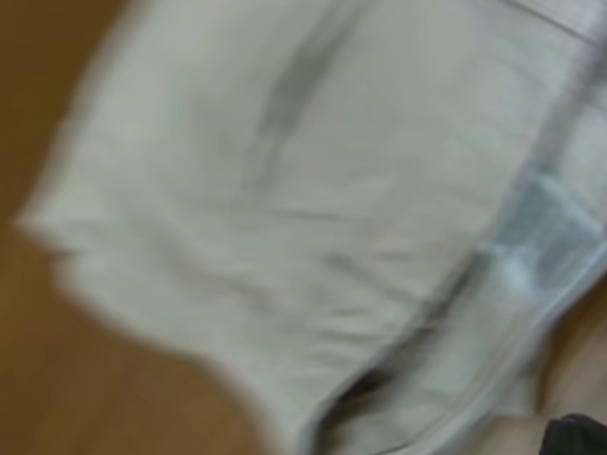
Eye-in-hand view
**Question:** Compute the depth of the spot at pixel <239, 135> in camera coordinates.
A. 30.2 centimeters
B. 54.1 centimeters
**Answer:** A

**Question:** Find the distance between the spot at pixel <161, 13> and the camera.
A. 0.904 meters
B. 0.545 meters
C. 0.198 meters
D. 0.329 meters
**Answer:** D

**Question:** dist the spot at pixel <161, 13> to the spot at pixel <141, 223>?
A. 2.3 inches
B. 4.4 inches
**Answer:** B

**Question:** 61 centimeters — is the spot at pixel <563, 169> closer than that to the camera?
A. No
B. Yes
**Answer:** B

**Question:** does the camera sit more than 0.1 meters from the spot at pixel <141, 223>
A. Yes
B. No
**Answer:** A

